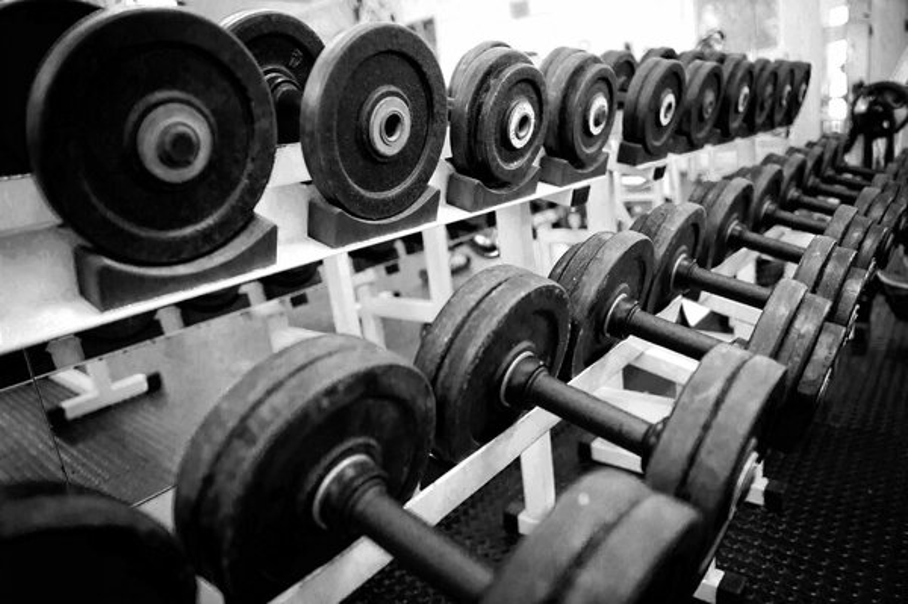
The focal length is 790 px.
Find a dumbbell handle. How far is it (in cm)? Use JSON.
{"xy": [577, 406], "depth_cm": 69.8}
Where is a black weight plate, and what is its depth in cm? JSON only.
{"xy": [124, 120], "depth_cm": 58.3}
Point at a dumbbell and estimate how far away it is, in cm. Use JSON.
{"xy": [524, 368], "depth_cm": 72.3}
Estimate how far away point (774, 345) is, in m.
0.781
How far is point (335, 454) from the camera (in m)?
0.578
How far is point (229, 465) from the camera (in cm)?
51.9
